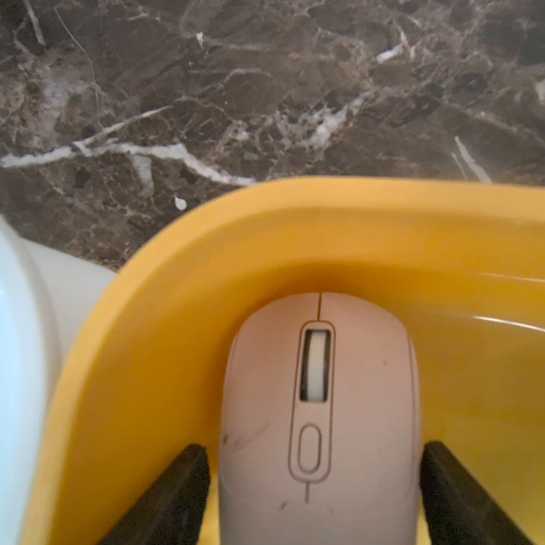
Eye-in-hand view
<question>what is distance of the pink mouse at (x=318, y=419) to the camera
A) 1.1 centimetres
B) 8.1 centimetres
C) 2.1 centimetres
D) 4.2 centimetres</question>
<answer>B</answer>
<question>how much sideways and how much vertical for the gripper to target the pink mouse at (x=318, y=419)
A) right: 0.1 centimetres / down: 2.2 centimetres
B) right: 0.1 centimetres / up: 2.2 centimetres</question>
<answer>B</answer>
